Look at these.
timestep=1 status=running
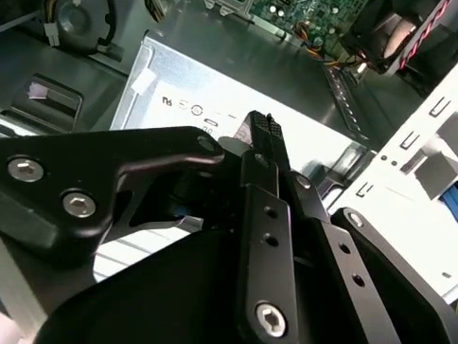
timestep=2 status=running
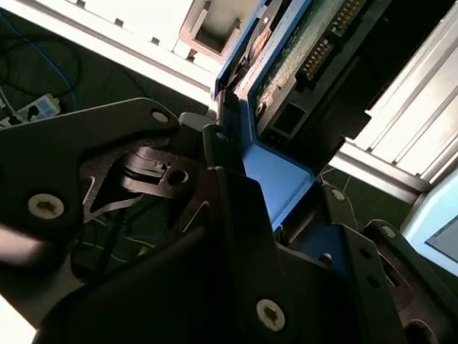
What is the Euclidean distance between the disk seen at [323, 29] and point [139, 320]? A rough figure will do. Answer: About 10 cm
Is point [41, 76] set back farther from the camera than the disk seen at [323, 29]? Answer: Yes
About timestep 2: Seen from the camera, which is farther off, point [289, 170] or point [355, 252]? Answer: Point [289, 170]
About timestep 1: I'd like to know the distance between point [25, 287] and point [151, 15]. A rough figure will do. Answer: About 28 cm
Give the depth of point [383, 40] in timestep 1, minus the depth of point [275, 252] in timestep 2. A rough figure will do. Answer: 16 cm
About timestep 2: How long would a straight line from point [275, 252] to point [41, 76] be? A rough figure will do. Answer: About 139 cm
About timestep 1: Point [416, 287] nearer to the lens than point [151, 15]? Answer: Yes
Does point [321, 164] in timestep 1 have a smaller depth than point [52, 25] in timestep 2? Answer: Yes
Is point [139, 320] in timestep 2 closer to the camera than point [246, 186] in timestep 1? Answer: Yes
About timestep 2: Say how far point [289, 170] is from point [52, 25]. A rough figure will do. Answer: About 35 cm
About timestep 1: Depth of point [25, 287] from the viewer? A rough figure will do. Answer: About 7 cm
